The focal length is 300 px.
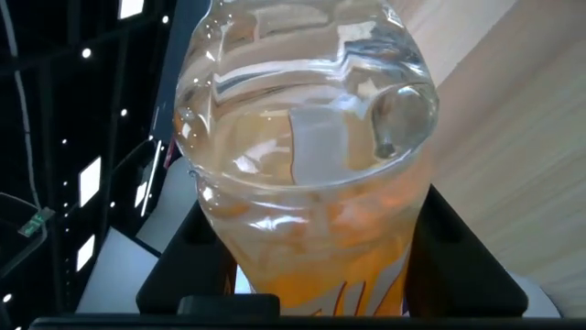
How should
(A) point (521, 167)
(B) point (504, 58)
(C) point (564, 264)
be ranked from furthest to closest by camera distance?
(B) point (504, 58) → (A) point (521, 167) → (C) point (564, 264)

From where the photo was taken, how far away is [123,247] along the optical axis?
24.43 inches

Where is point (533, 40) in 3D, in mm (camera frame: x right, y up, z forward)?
(224, 115, 277)

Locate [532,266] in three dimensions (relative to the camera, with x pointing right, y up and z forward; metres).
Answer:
(0.153, -0.064, 0.190)

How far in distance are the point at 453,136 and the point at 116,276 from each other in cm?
70.2

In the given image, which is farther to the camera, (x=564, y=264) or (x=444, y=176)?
(x=444, y=176)

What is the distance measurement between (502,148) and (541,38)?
11.2 cm

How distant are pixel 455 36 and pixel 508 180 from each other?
0.716 feet

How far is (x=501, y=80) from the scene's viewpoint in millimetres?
294

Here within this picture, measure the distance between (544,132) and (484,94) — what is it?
0.101 meters

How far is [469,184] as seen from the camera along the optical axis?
27.3 centimetres

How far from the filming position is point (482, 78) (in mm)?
325

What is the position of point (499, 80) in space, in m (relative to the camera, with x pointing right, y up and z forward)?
(0.207, 0.084, 0.297)

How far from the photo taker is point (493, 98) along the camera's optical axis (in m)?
0.294

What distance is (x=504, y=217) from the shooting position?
22.2 centimetres

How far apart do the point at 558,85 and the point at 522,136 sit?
44mm

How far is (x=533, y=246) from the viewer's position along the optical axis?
193 mm

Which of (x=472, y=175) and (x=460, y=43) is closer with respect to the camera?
(x=472, y=175)

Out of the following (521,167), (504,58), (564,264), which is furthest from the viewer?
(504,58)

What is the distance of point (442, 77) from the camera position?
401 mm

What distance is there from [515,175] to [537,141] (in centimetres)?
2.9

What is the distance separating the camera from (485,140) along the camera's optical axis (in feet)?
0.908

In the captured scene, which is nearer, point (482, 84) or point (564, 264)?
point (564, 264)
